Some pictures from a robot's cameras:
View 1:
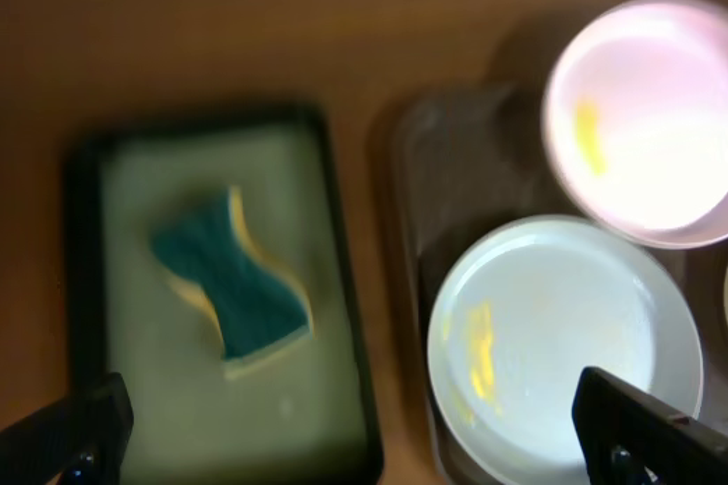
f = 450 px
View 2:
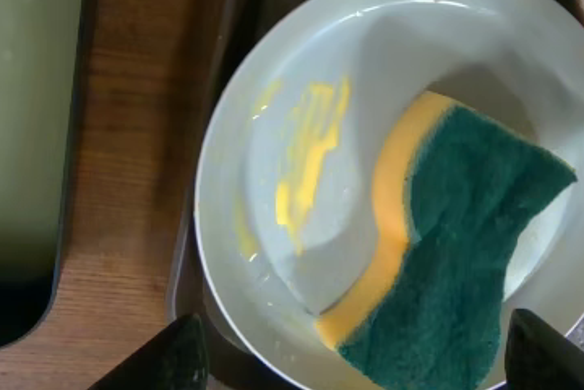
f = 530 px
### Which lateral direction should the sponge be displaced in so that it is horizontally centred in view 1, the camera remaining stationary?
Right.

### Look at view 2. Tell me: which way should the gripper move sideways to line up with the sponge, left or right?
Right.

